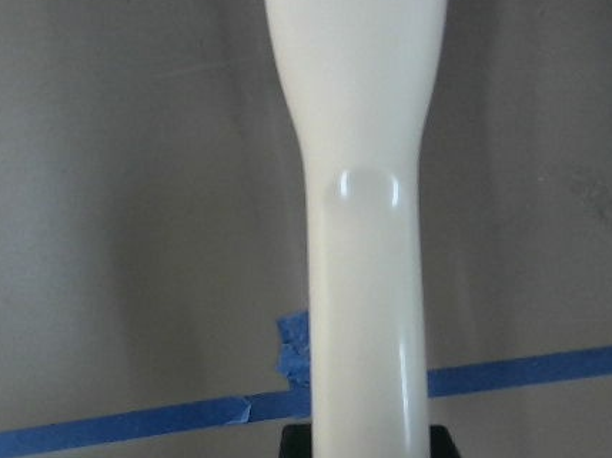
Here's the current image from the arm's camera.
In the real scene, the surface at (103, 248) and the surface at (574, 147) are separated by 15cm, point to point.
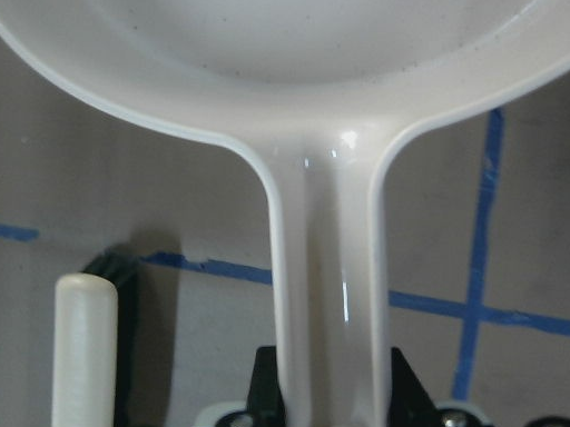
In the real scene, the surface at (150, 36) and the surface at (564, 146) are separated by 23cm, point to point.
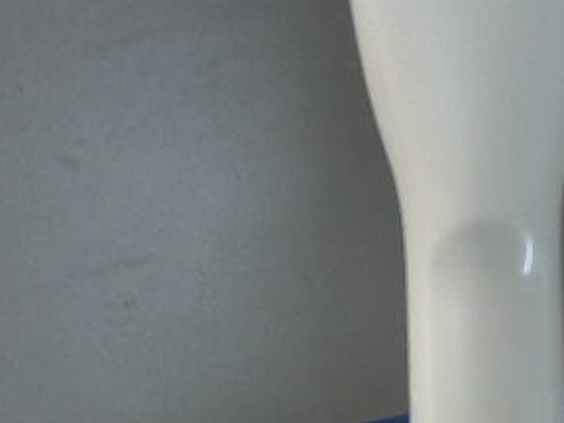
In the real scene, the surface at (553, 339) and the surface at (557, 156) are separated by 3cm, point to point.
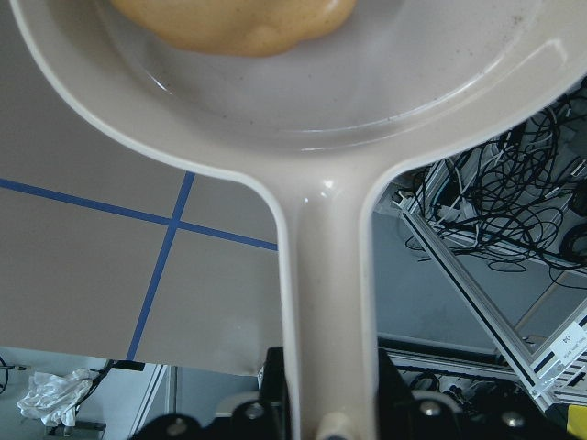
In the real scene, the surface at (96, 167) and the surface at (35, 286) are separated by 18cm, point to point.
